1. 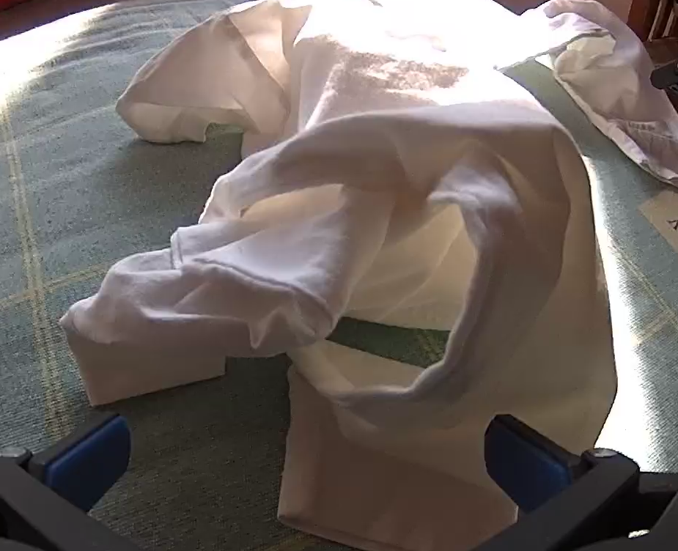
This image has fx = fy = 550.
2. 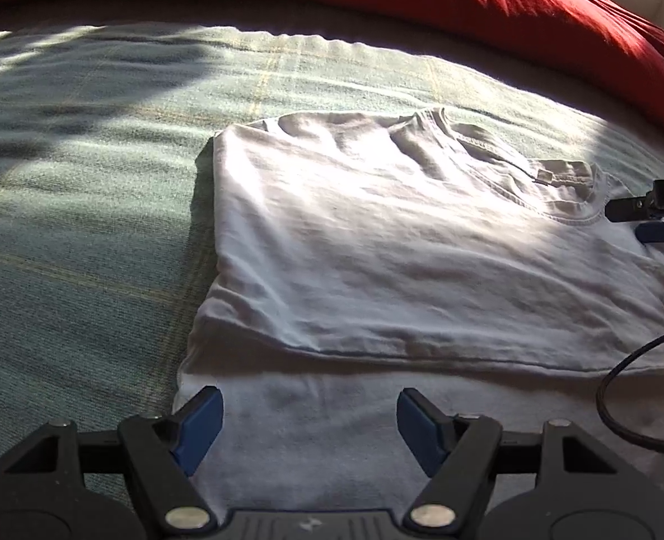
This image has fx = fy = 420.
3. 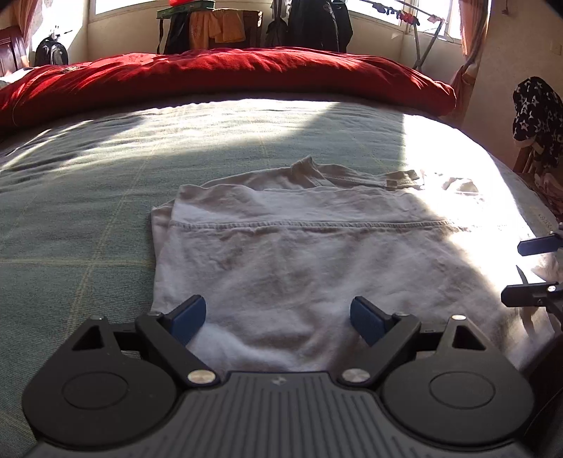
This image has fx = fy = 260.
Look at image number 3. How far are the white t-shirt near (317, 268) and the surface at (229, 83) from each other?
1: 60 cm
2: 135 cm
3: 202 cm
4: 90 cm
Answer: 1: 60 cm
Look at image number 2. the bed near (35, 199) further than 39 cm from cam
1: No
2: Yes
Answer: 1: No
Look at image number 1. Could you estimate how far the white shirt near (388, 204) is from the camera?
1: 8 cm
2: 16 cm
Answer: 2: 16 cm
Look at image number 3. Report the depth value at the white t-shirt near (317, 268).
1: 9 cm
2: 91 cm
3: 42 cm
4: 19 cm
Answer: 4: 19 cm
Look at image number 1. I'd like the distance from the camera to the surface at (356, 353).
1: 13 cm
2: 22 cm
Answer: 2: 22 cm
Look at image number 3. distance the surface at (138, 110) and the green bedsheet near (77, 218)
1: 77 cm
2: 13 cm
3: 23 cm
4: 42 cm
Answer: 4: 42 cm
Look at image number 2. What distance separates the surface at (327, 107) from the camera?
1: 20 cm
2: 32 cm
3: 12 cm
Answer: 2: 32 cm
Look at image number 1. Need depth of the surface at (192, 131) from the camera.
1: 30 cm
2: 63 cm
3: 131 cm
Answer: 1: 30 cm
